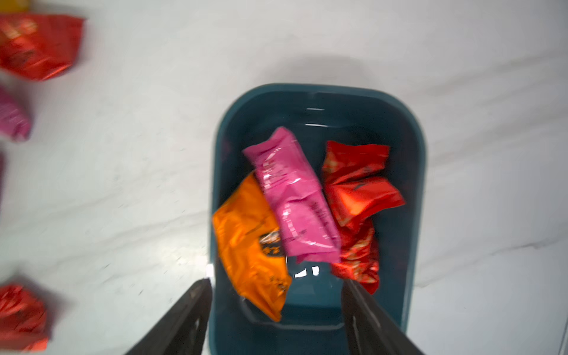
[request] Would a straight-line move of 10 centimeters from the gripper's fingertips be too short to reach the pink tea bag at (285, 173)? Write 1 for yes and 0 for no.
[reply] 0
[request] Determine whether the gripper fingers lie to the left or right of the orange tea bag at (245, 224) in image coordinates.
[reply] right
